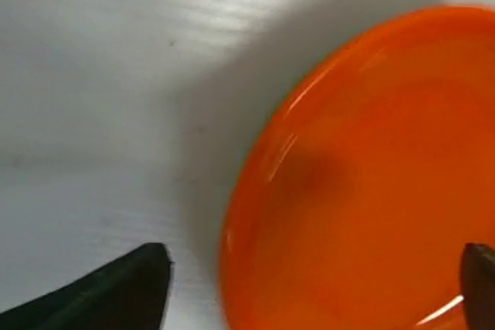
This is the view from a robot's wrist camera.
### teleop check: sideways distance from claw to the orange plate at pixel x=427, y=141?
3.9 centimeters to the right.

### Tell me the along-axis distance from the gripper's tips to the orange plate at pixel x=427, y=141.
About 6.0 centimeters.

